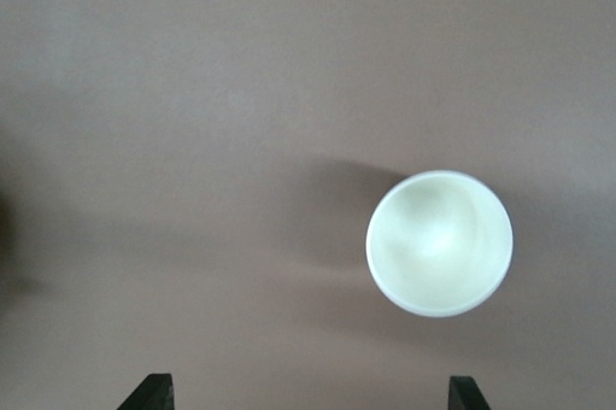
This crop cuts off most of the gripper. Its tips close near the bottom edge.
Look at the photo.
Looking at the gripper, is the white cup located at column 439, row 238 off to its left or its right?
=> right
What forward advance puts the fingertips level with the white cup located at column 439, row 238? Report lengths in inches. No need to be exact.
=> approximately 7 inches
